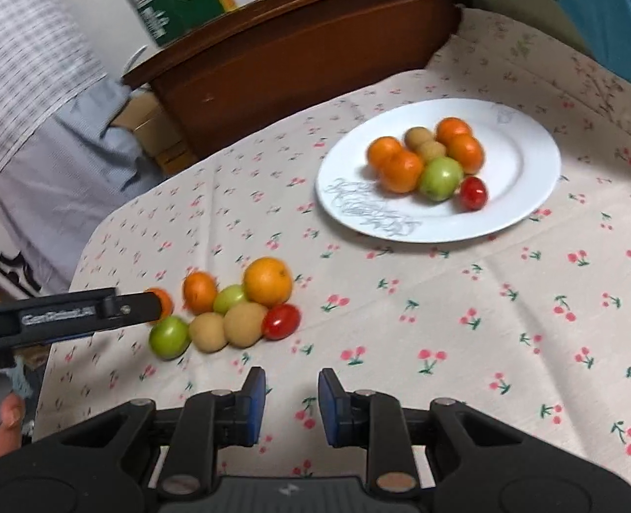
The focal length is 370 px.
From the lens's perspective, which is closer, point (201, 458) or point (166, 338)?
point (201, 458)

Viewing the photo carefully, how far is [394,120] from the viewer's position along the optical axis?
346 millimetres

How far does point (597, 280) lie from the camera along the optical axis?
16.7cm

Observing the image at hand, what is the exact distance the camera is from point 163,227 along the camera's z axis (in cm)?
39.6

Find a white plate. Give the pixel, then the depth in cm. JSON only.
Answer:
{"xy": [534, 176], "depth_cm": 22.9}

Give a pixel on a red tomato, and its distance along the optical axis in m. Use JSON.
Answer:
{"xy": [280, 321], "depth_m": 0.217}

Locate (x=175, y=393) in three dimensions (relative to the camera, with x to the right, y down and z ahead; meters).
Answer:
(-0.095, 0.092, 0.225)

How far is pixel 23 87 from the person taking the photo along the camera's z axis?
0.463 meters

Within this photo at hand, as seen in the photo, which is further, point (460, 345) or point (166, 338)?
point (166, 338)

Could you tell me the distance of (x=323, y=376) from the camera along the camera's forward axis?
13.0 cm

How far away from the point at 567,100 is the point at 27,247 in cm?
94.0

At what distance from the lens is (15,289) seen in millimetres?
683

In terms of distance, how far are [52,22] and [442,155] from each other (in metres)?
0.771

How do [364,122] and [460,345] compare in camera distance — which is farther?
[364,122]

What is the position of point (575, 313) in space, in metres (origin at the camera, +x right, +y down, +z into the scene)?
(0.142, 0.027, 0.161)

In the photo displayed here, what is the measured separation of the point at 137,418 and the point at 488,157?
29.3 cm

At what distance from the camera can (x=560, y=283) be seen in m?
0.177

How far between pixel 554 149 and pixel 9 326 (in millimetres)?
355

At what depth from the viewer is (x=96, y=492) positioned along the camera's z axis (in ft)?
0.143
